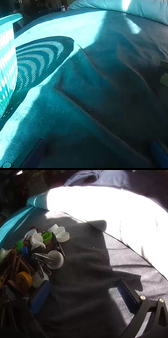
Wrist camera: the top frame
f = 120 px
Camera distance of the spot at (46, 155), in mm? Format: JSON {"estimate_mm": 96}
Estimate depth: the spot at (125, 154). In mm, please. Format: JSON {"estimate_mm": 83}
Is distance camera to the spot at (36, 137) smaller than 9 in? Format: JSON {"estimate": true}
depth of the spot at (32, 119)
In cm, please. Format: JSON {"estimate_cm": 13.1}
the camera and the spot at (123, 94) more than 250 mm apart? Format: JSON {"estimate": false}
